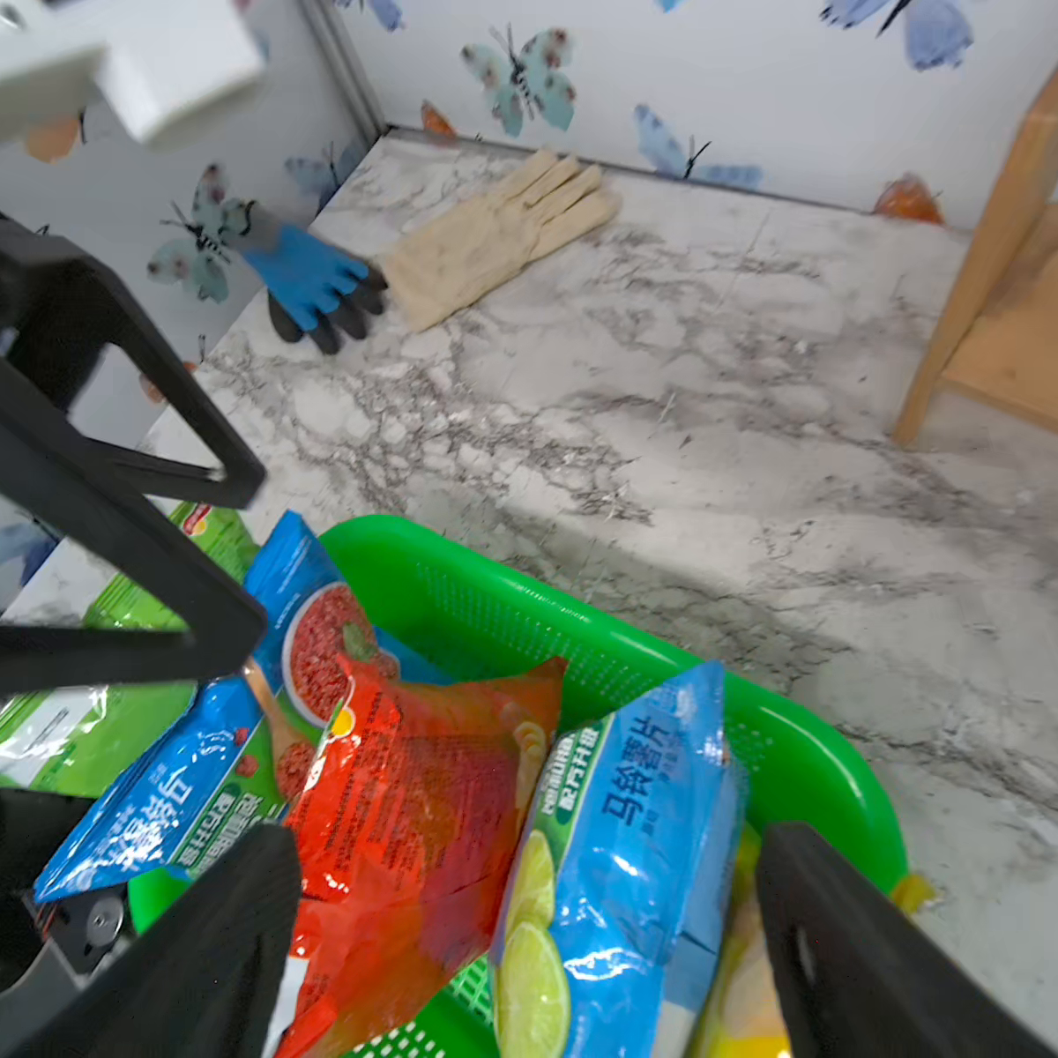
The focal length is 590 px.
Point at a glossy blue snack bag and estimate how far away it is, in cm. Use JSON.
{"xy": [610, 927], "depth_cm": 18.5}
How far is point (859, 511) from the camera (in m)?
0.41
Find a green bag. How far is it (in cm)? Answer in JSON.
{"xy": [70, 736], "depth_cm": 24.0}
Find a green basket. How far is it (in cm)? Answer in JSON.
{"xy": [487, 622], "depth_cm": 39.9}
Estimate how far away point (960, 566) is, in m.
0.38
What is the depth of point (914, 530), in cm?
39.6
